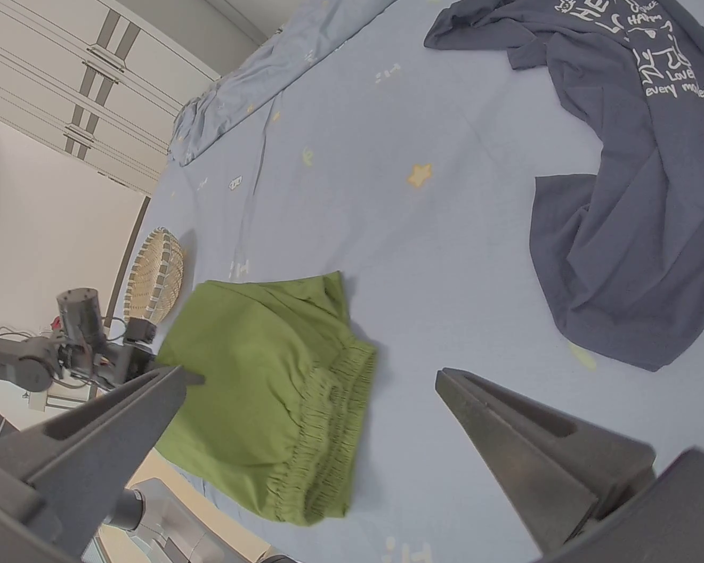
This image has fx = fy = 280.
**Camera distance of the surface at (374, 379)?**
276 mm

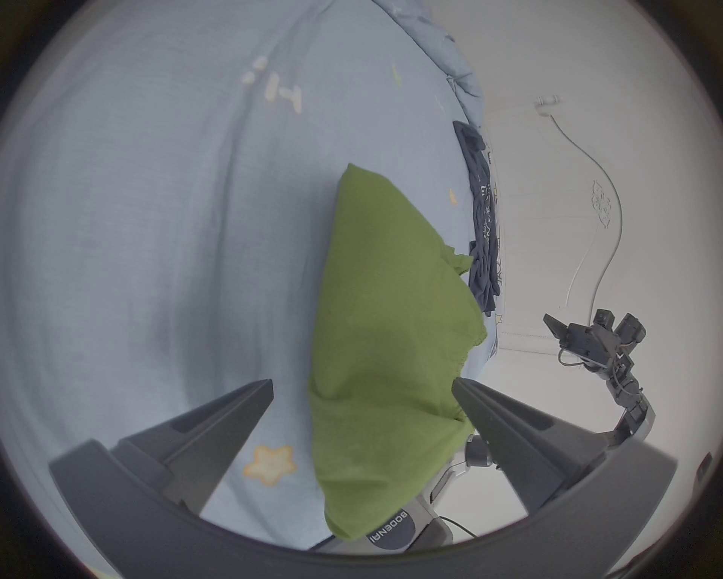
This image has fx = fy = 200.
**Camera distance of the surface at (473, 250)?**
406 mm

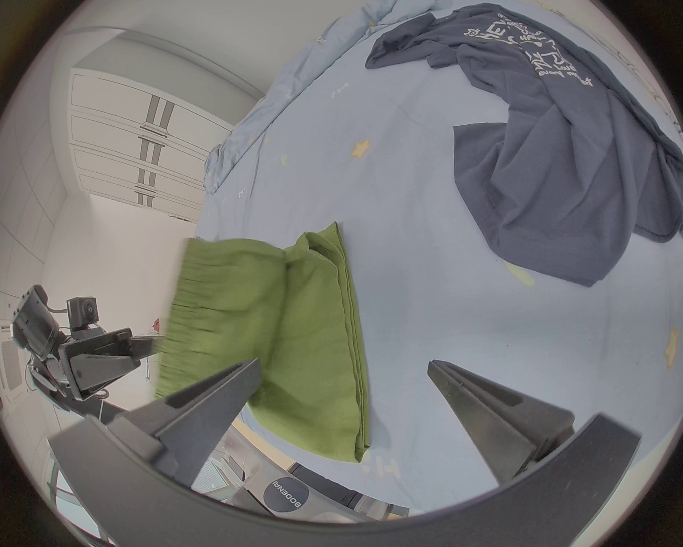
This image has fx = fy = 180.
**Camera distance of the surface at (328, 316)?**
197 mm

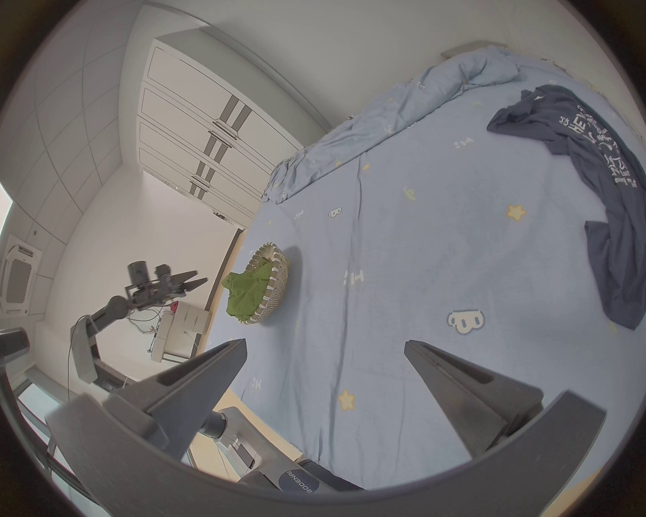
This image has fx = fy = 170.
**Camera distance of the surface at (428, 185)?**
336 mm

